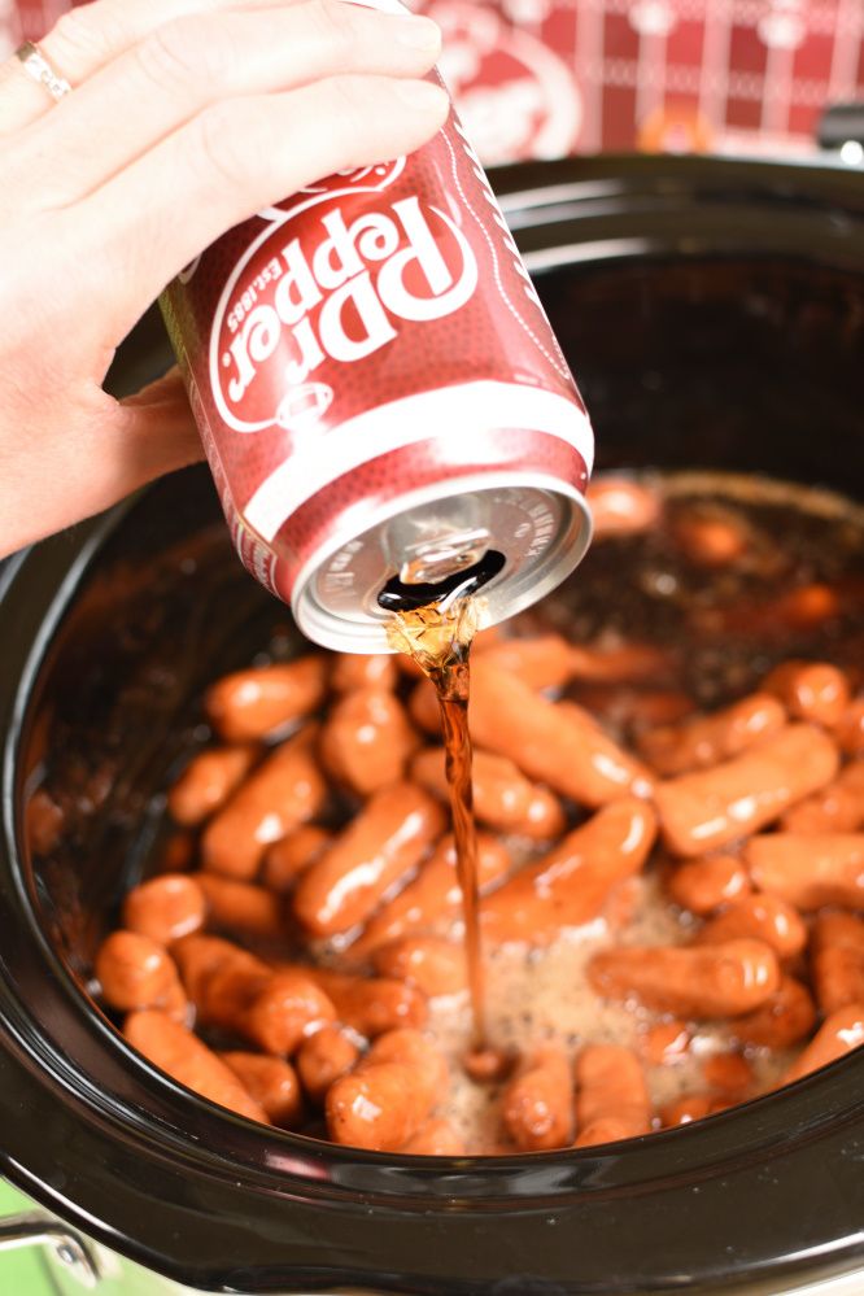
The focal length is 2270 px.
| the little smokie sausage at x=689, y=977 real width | 0.017 meters. |
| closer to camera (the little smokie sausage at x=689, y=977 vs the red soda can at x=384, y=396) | The red soda can. |
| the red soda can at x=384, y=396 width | 0.072 meters. |
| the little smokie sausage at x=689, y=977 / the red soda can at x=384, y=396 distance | 0.198 meters. |
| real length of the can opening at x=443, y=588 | 0.028 meters. |
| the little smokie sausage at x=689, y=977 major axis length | 0.048 meters. |
